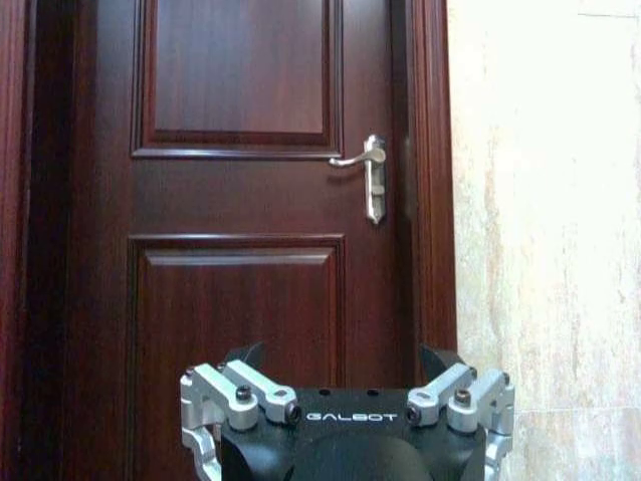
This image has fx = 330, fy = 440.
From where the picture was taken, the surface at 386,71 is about 71.5 centimeters away.
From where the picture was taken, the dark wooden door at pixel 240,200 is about 67.4 centimeters away.
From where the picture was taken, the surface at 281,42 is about 70.7 centimeters away.
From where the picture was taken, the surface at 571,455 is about 58.2 centimeters away.
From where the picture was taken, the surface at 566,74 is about 64.4 centimeters away.
